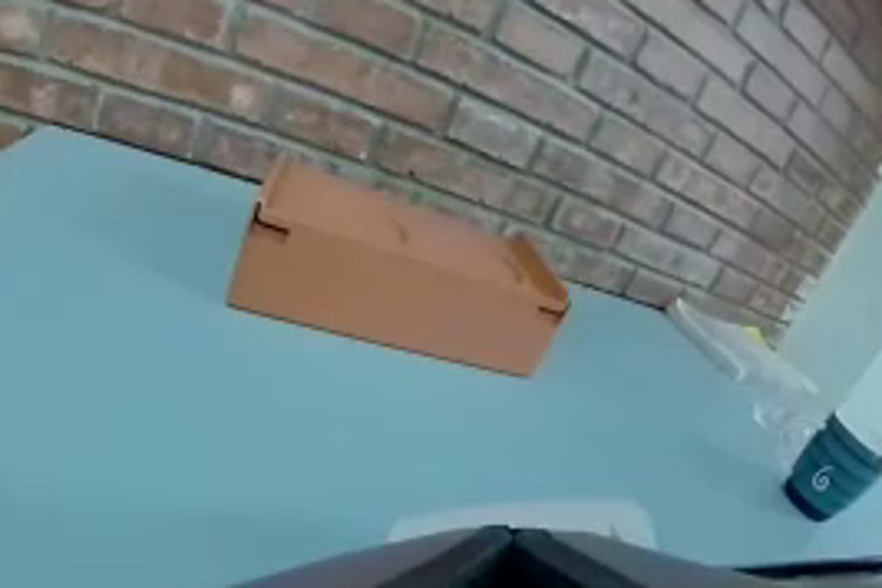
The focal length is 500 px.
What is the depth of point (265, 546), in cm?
18.6
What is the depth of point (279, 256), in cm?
29.7
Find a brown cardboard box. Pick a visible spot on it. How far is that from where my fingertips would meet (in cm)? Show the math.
Where the fingertips would meet: pixel (527, 520), depth ≈ 11.0 cm
Brown cardboard box: pixel (338, 259), depth ≈ 31.0 cm
Forward = object depth − fingertip depth = 31.0 − 11.0 = 20.0 cm
Right of the fingertips ≈ -10.7 cm
Down from the fingertips ≈ -7.5 cm
Total distance = √(forward² + right² + down²) = √(20.0² + (-10.7)² + (-7.5)²) = 23.9 cm
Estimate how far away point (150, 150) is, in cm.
44.0
